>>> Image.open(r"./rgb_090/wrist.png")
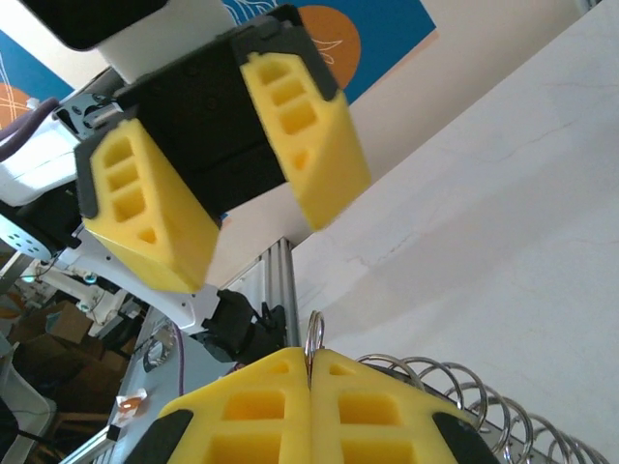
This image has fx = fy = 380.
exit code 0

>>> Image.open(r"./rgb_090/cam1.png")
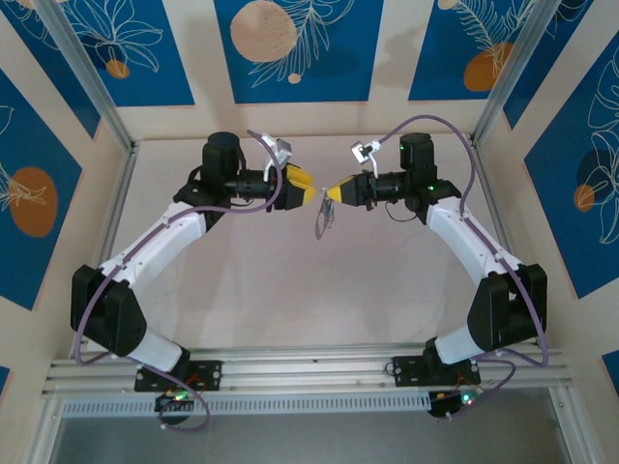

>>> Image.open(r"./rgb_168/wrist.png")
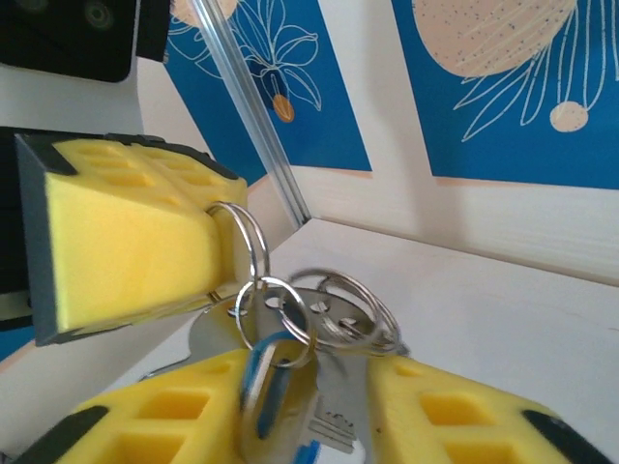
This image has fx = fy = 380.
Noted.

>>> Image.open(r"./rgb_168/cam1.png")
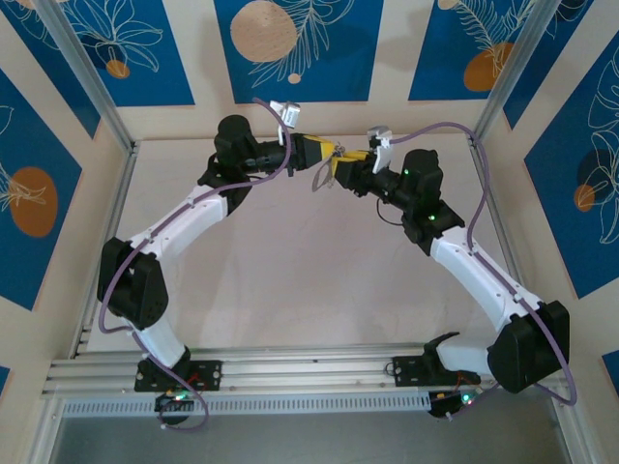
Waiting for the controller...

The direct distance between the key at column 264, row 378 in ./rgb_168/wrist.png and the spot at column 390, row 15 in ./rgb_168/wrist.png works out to 52.4 cm.
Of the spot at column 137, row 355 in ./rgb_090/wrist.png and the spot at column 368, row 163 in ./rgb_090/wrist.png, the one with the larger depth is the spot at column 137, row 355 in ./rgb_090/wrist.png.
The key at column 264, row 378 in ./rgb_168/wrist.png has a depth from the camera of 7.7 cm.
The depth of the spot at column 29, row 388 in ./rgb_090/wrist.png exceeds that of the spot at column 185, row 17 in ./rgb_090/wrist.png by 227.2 cm.
